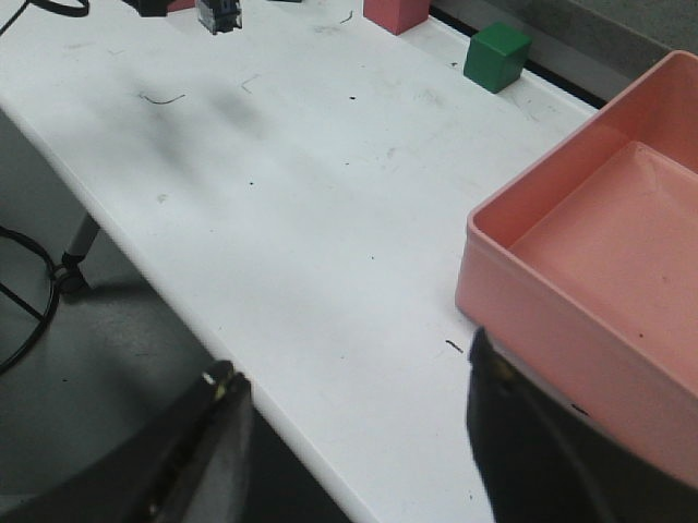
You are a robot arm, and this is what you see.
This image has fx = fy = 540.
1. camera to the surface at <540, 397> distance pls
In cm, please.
9.1
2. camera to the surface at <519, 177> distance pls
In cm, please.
38.5
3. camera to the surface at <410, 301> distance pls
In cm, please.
43.8
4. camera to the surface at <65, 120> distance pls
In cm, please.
54.4
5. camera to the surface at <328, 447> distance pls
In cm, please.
36.5
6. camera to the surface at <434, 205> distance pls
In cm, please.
50.2
